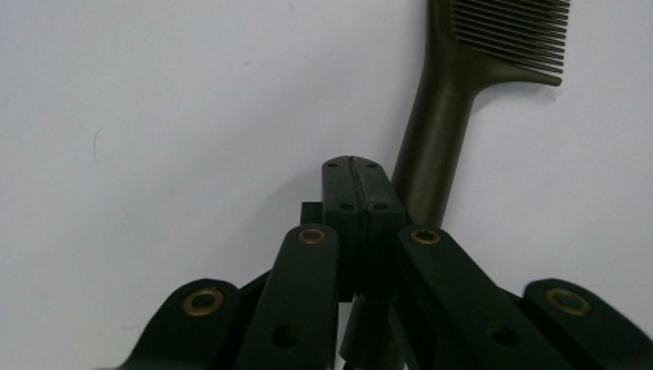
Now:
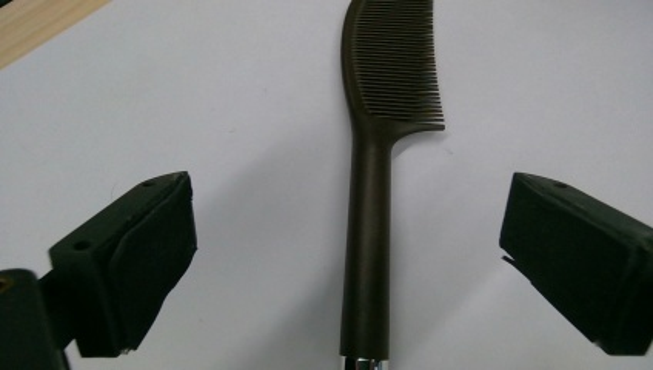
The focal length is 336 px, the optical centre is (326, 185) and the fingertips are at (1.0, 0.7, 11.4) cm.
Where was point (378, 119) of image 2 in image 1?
[467, 50]
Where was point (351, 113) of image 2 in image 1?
[430, 33]
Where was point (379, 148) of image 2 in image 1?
[458, 93]
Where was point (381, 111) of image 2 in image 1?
[474, 41]
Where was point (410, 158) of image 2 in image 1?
[497, 117]
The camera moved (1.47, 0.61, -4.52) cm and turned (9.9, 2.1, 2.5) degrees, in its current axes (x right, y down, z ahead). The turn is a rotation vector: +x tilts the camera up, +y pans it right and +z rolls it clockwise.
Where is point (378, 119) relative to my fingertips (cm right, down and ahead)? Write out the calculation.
Match in image 1: (467, 50)
Lens distortion: small
Without the rotation = (467, 50) rotated by (-9.9, -2.1, -2.5) degrees = (441, 110)
Shift in x = 441 - 378 = 63 px
Pixels from centre = 441 - 326 = 115 px
Depth = (focal length * move right - pixels from centre * move ahead) / shift = (336 * 1.47 - 115 * (-4.52)) / 63 = (493.92 - (-519.8)) / 63 = 1013.72 / 63 = 16.1 cm
Right of the camera = (x - centre x) * depth / focal length = (378 - 326) * 16.1 / 336 = 2.5 cm
Down from the camera = (y - centre y) * depth / focal length = (119 - 185) * 16.1 / 336 = -3.2 cm
From the fingertips = (right, down, depth) - fingertips = (2.5, -3.2, 16.1) - (1.0, 0.7, 11.4) = (1.5, -3.9, 4.7) cm
If I closed now, would that point be between the fingertips? no
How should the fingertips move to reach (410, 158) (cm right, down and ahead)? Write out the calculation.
Match in image 1: (497, 117)
Lens distortion: small
Without the rotation = (497, 117) rotated by (-9.9, -2.1, -2.5) degrees = (477, 170)
Shift in x = 477 - 410 = 67 px
Pixels from centre = 477 - 326 = 151 px
Depth = (focal length * move right - pixels from centre * move ahead) / shift = (336 * 1.47 - 151 * (-4.52)) / 67 = (493.92 - (-682.52)) / 67 = 1176.44 / 67 = 17.6 cm
Right of the camera = (x - centre x) * depth / focal length = (410 - 326) * 17.6 / 336 = 4.4 cm
Down from the camera = (y - centre y) * depth / focal length = (158 - 185) * 17.6 / 336 = -1.4 cm
From the fingertips = (right, down, depth) - fingertips = (4.4, -1.4, 17.6) - (1.0, 0.7, 11.4) = (3.4, -2.1, 6.2) cm
If I closed now, would that point be between the fingertips? no
